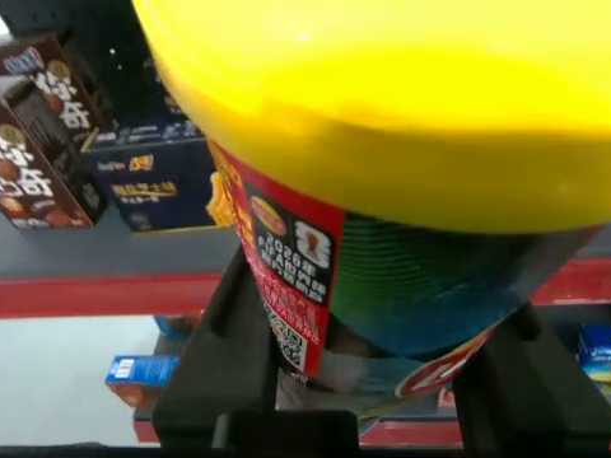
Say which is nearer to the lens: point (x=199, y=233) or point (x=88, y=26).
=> point (x=199, y=233)
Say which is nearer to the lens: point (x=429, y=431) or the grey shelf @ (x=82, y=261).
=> the grey shelf @ (x=82, y=261)
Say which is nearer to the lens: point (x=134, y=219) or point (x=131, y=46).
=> point (x=134, y=219)
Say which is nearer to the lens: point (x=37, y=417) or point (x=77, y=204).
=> point (x=77, y=204)
